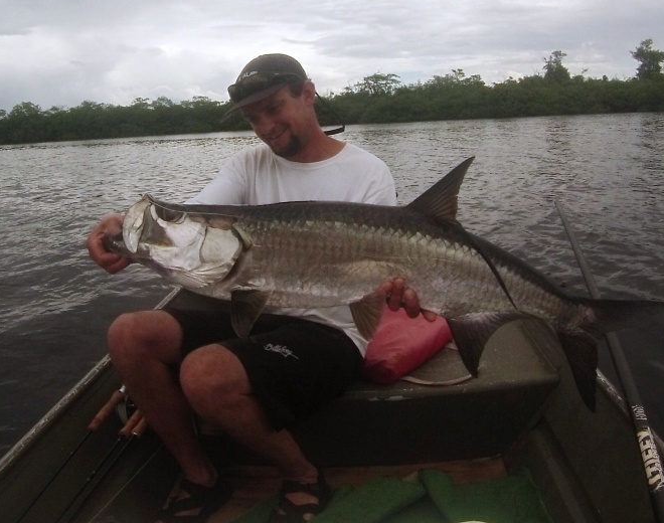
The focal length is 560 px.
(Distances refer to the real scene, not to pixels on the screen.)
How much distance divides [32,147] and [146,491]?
70.2 meters

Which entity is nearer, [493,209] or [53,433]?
[53,433]

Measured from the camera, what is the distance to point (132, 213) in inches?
115

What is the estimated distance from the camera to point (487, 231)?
43.2ft

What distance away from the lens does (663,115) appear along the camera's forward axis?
177ft

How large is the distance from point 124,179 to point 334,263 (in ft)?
84.7

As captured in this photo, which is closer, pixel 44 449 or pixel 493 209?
pixel 44 449

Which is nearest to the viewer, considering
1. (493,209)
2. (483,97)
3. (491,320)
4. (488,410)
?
(491,320)

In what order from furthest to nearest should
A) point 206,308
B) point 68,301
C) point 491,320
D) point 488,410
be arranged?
point 68,301
point 206,308
point 488,410
point 491,320

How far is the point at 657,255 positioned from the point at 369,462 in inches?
361

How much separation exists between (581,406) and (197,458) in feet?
7.61

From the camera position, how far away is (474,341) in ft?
9.45

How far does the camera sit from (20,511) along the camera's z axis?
2.78 metres

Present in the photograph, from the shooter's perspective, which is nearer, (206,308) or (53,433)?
(53,433)

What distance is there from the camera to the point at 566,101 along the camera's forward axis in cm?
6992

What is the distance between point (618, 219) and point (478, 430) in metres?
11.8

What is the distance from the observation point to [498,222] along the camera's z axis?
1393 centimetres

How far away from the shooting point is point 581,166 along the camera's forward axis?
21975mm

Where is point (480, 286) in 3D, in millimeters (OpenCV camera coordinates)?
(768, 127, 2899)

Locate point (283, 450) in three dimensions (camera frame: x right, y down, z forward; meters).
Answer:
(-0.26, 1.01, 2.99)

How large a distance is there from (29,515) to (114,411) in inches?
32.1

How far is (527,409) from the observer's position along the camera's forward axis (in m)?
3.49

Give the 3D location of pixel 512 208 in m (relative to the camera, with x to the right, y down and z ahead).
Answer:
(4.96, -1.45, 15.37)
